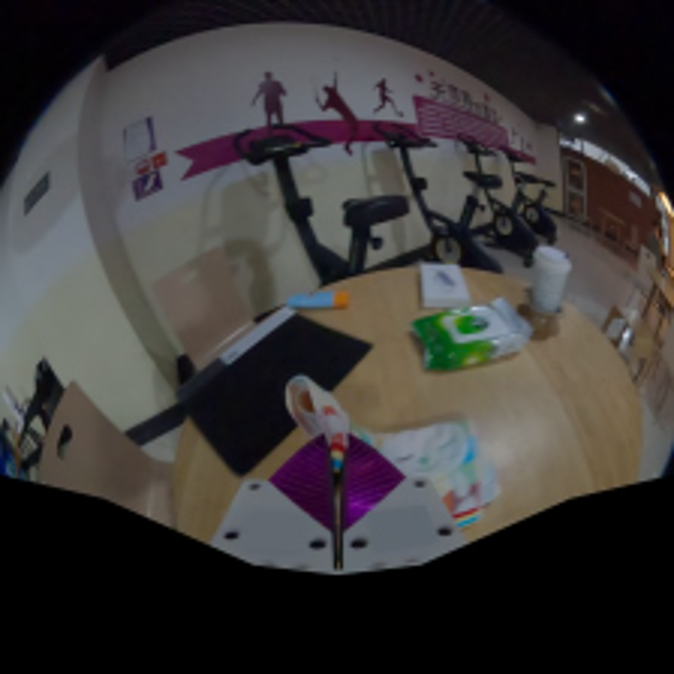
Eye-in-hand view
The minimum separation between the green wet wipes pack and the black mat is 8.2 cm.
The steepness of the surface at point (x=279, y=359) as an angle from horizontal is 4 deg.
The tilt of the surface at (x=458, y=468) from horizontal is 4 deg.
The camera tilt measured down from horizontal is 38 deg.
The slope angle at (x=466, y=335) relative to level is 8 deg.
